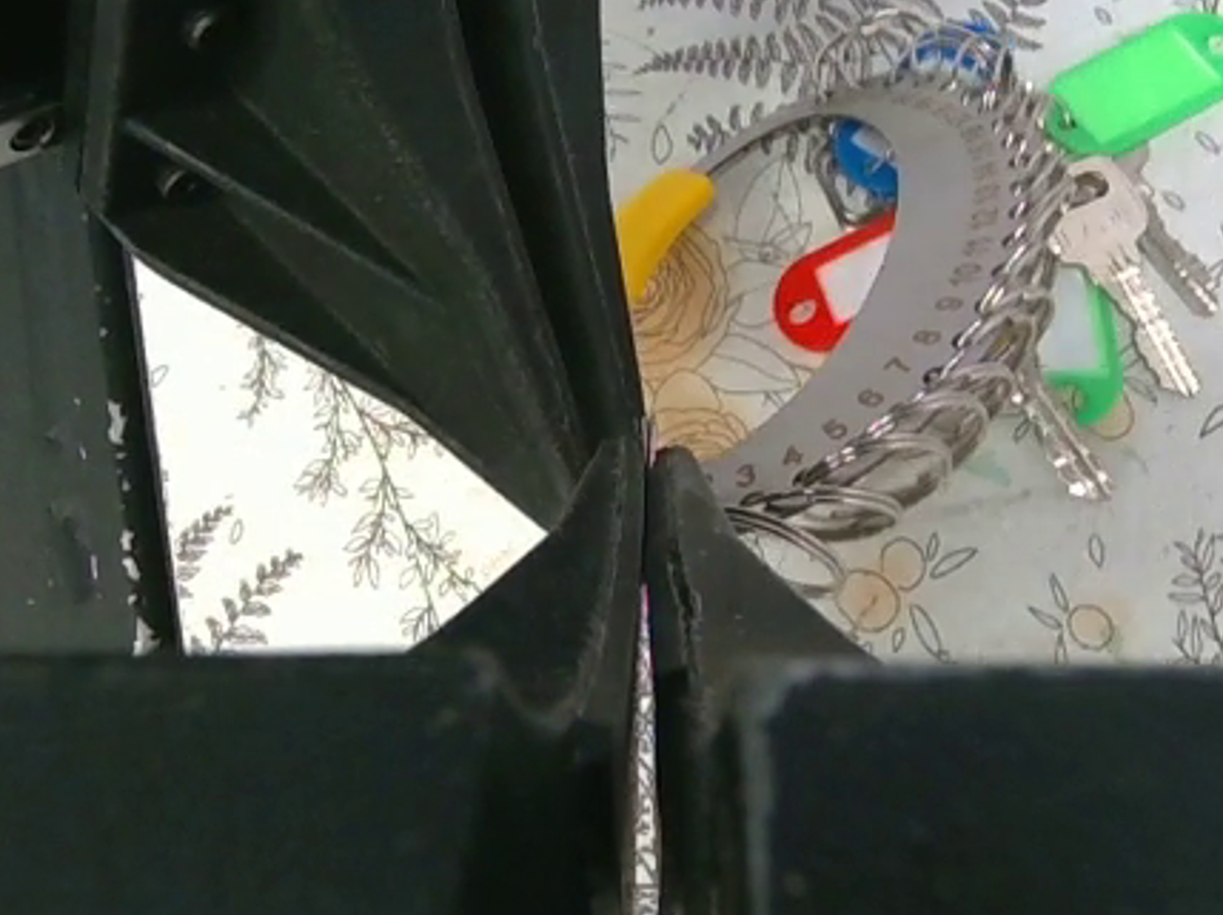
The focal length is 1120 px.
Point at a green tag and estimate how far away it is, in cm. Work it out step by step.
Pixel: (1187, 64)
Edge pixels: (1127, 42), (1172, 127)
Span in the image = √((1172 - 1127)² + (127 - 42)²) = 96 px
True span ≈ 2.0 cm
Distance from the camera = focal length × true span / span in the image = 1120 × 2.0 / 96 = 23.3 cm
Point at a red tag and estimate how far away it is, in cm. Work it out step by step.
Pixel: (825, 286)
Edge pixels: (795, 344), (851, 231)
Span in the image = √((851 - 795)² + (344 - 231)²) = 126 px
True span ≈ 2.7 cm
Distance from the camera = focal length × true span / span in the image = 1120 × 2.7 / 126 = 24.0 cm
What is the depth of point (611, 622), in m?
0.09
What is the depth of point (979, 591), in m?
0.21
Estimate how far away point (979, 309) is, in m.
0.17
